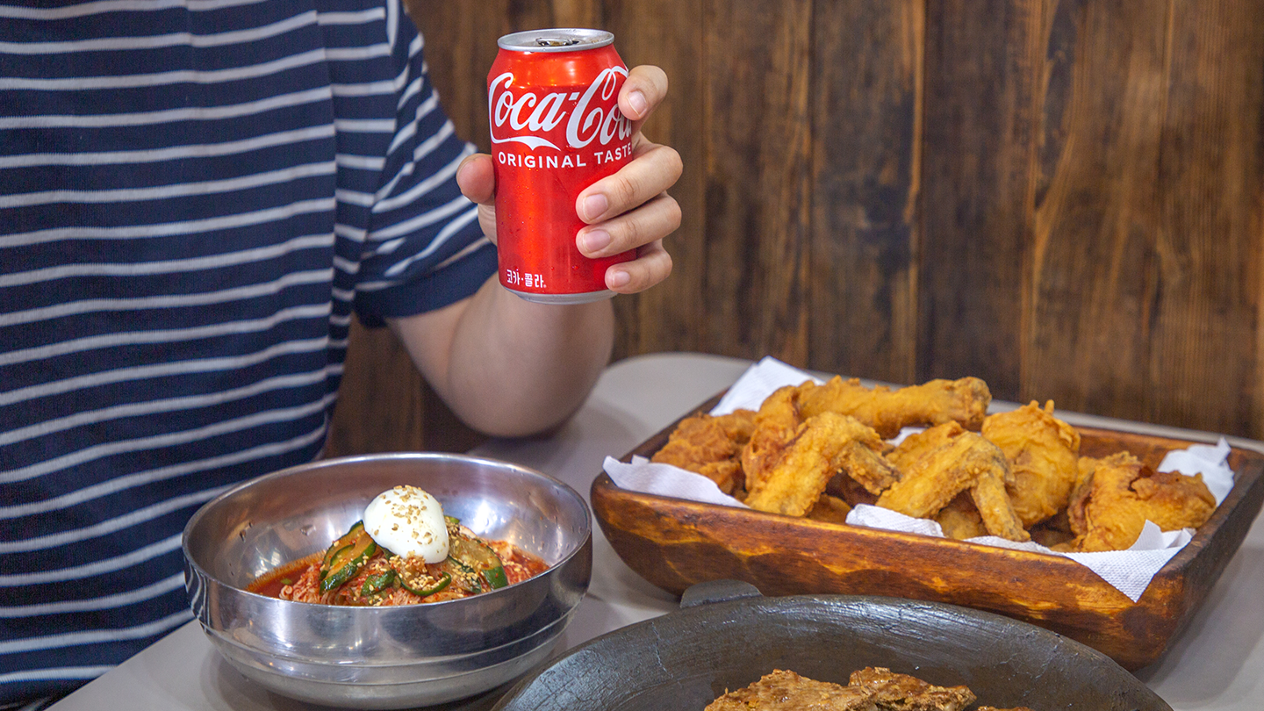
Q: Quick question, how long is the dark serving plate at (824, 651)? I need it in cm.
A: 25.1 cm
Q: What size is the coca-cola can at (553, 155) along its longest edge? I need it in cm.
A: 11.2 cm
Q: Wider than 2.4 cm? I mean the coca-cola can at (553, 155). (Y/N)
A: Y
